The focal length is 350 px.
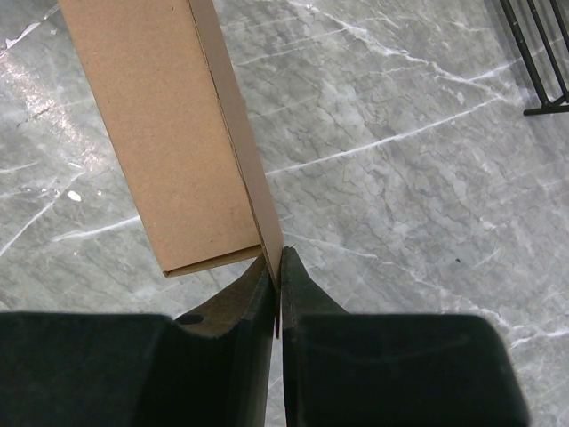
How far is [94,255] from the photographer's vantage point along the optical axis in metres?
0.23

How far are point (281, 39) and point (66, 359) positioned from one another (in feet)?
0.76

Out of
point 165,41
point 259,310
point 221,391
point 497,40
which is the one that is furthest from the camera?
point 497,40

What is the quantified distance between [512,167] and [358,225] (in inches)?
5.35

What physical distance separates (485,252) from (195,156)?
0.26 meters

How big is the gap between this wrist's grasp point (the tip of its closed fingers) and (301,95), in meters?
0.13

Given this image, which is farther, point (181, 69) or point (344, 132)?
point (344, 132)

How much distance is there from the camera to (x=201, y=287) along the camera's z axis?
0.25m

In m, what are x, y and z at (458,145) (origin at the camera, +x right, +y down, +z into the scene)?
(0.127, -0.050, 0.265)

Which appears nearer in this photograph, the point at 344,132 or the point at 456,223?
the point at 344,132

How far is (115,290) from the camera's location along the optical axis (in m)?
0.24

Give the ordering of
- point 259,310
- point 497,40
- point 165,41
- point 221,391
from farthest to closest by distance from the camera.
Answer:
point 497,40 > point 165,41 > point 259,310 > point 221,391

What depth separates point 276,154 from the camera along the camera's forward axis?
9.45 inches

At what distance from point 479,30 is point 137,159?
0.25 meters

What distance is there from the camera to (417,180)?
26.4cm

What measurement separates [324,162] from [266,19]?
0.10 meters

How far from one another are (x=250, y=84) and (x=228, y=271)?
0.13 m

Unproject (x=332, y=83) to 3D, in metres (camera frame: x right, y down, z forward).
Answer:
(0.029, -0.087, 0.238)

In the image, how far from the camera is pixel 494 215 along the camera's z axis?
28.4cm

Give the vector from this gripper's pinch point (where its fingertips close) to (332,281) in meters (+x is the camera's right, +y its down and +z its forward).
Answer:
(0.037, 0.035, 0.118)

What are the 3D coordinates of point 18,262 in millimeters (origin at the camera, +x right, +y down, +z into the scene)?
(-176, 33, 223)

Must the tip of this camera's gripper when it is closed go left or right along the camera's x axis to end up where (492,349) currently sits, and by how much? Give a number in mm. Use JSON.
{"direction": "right", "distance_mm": 24}

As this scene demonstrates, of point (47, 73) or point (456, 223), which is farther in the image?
point (456, 223)

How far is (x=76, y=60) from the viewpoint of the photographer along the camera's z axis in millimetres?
207

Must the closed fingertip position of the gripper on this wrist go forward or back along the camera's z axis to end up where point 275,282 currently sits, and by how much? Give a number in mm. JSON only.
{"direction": "back", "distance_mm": 41}

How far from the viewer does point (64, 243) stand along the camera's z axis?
0.23 metres

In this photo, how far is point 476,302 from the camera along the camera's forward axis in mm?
298
